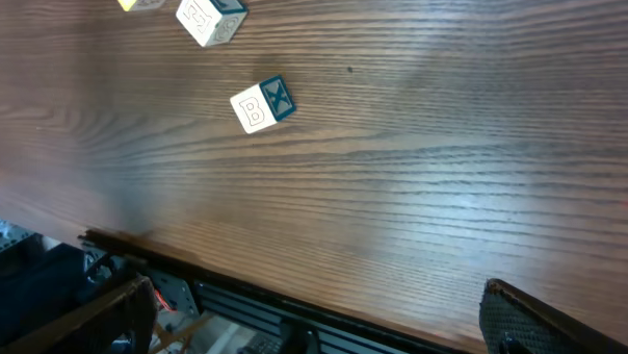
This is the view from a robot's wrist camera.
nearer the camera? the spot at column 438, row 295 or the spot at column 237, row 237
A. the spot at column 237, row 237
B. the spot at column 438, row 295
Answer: B.
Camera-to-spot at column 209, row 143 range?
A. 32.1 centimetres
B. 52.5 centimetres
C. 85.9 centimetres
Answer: A.
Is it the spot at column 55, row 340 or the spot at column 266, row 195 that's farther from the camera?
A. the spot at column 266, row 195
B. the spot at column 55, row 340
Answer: A.
